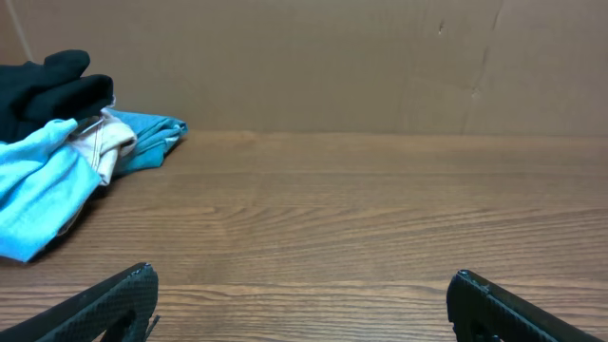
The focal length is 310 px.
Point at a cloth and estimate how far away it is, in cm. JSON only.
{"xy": [49, 180], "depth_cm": 32.9}
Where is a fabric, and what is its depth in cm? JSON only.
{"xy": [159, 129], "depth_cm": 51.2}
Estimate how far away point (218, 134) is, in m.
0.60
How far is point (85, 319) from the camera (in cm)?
6.5
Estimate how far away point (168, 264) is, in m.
0.31
